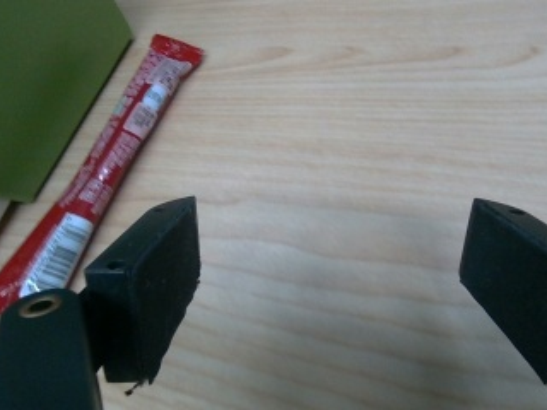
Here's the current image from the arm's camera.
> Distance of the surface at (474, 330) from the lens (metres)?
0.109
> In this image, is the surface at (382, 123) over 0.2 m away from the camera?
No.
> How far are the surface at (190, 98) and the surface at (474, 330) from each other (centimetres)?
15.9
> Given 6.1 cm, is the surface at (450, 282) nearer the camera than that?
No.
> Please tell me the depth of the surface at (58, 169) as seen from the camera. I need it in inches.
7.1
